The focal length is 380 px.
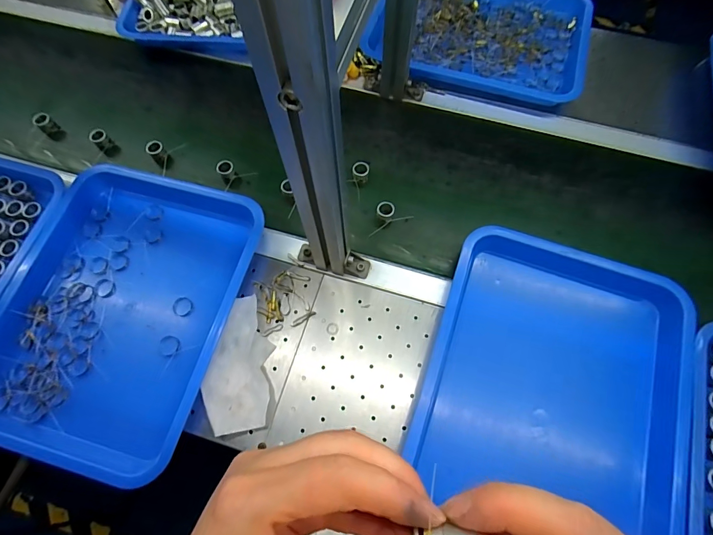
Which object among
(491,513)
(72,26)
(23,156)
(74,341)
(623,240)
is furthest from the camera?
(72,26)

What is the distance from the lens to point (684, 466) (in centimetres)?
42.5

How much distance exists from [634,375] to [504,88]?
0.491m

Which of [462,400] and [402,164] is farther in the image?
[402,164]

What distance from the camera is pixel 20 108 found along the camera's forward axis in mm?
657

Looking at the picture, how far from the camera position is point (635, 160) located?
618mm

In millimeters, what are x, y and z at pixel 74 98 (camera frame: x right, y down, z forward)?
(-484, -291, 656)

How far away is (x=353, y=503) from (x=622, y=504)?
46.7cm

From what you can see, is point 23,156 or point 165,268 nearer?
point 165,268

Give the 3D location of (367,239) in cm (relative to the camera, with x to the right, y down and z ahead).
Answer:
(1.7, -4.2, 56.5)

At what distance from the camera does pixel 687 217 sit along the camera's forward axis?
0.604m

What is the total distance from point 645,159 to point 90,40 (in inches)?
38.71

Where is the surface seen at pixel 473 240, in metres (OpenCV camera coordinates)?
(0.159, -0.037, 0.518)

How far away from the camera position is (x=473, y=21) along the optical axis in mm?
705

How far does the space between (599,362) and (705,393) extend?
4.27 inches

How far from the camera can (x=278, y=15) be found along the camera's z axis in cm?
19.4

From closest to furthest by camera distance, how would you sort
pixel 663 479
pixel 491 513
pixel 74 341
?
pixel 491 513 < pixel 663 479 < pixel 74 341

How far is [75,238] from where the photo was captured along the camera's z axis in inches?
21.49

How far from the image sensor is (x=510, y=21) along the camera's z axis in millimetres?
727

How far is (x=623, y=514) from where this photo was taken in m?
0.432

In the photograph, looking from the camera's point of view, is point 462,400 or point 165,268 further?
point 165,268

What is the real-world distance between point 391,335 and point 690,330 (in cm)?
37.2

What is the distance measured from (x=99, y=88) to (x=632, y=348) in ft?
3.038
